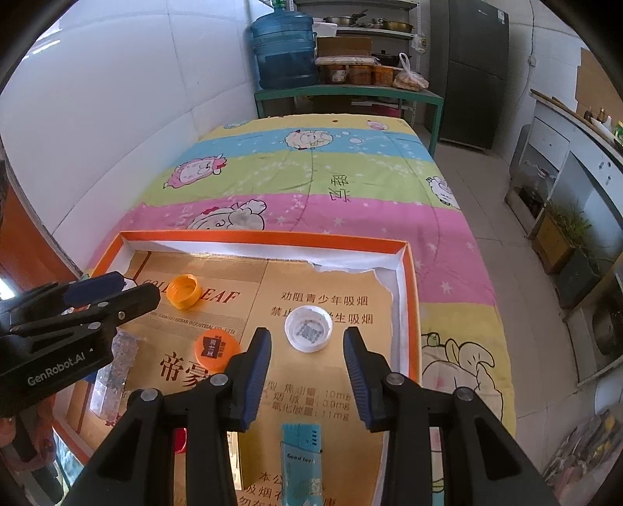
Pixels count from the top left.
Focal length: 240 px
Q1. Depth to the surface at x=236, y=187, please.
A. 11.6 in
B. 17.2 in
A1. A. 11.6 in

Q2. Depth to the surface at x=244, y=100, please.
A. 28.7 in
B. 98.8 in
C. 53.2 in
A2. A. 28.7 in

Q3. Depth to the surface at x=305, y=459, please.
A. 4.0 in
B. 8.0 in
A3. A. 4.0 in

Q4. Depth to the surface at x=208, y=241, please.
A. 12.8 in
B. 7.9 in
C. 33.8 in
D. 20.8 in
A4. B. 7.9 in

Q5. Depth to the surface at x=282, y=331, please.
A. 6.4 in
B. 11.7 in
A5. A. 6.4 in

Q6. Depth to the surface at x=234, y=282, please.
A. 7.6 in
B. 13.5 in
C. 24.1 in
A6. A. 7.6 in

